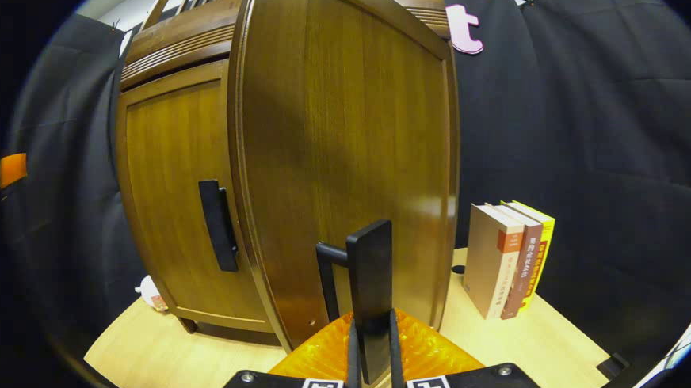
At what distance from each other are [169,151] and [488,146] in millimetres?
999

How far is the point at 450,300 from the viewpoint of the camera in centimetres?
59.7

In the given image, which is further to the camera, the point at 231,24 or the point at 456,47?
the point at 456,47

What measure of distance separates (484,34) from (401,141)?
1044 millimetres

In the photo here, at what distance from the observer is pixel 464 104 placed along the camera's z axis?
0.833 metres

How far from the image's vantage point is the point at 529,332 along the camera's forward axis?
0.374 metres

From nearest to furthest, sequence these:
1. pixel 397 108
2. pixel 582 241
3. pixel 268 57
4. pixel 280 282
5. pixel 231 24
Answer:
pixel 268 57
pixel 280 282
pixel 397 108
pixel 231 24
pixel 582 241

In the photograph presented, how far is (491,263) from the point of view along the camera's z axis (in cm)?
47.5

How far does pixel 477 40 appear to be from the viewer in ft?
2.526

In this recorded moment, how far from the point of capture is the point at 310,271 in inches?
6.39

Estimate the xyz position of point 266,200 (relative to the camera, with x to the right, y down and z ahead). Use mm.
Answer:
(-45, 4, 140)

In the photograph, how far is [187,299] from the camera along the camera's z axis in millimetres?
400

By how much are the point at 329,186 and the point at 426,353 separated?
0.126 meters

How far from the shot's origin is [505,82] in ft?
2.616

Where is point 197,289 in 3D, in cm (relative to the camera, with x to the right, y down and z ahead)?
(-28.4, 20.2, 38.8)

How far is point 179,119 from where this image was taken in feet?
1.006

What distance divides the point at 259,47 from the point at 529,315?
737 millimetres

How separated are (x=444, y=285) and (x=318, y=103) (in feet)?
1.273

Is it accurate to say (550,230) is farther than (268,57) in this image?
Yes

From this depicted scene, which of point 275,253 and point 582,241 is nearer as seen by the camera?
point 275,253

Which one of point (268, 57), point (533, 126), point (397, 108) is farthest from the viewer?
point (533, 126)

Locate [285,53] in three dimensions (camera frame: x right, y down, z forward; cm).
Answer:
(-3.9, -9.6, 12.9)

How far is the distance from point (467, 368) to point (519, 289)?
52.1 centimetres
